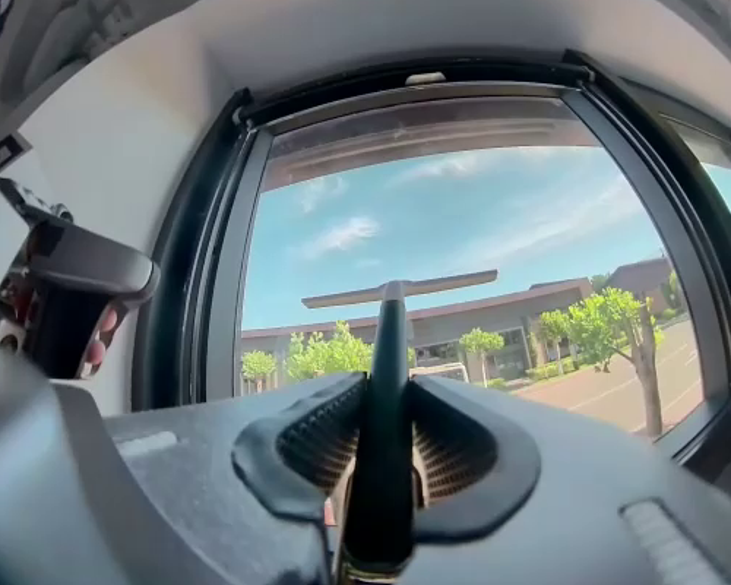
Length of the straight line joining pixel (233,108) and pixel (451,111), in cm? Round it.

The distance of pixel (233,108) from pixel (451,111) is about 48 centimetres.

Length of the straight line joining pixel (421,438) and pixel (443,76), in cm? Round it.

The distance of pixel (421,438) from pixel (443,76) is about 51 centimetres.

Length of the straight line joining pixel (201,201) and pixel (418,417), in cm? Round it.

The distance of pixel (201,201) from pixel (418,417) is about 40 centimetres.

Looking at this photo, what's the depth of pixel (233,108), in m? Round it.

The camera sees pixel (233,108) at a depth of 0.35 metres.

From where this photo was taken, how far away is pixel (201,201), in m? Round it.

From the viewpoint of this photo, pixel (201,201) is 0.29 metres away.

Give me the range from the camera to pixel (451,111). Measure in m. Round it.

The camera is separated from pixel (451,111) by 0.37 metres.

